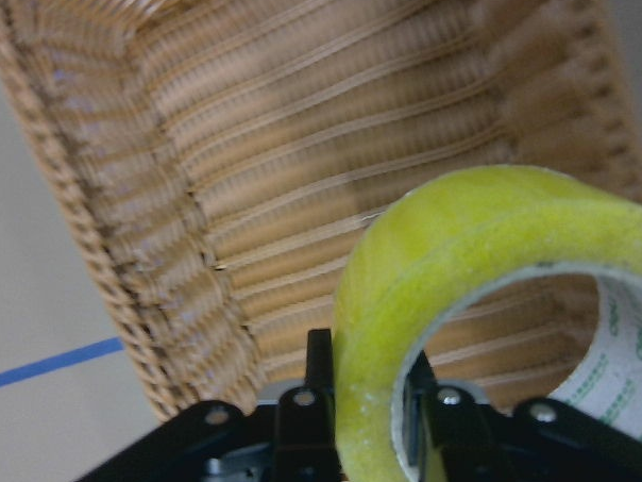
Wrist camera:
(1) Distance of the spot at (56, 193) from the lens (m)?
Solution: 0.233 metres, roughly.
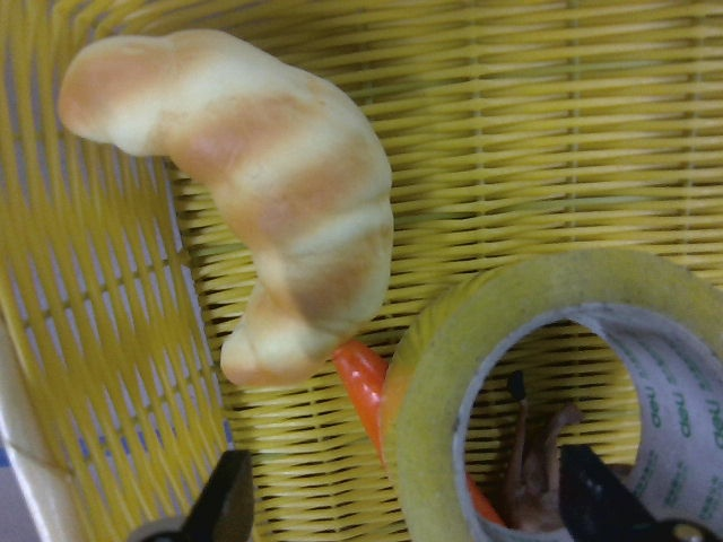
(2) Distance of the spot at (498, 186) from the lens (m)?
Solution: 0.175 metres, roughly.
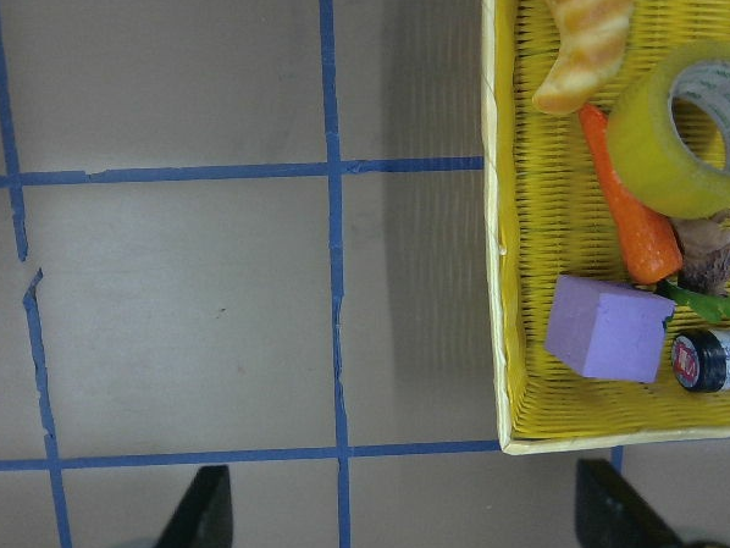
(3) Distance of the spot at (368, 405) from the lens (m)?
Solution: 0.467 metres, roughly.
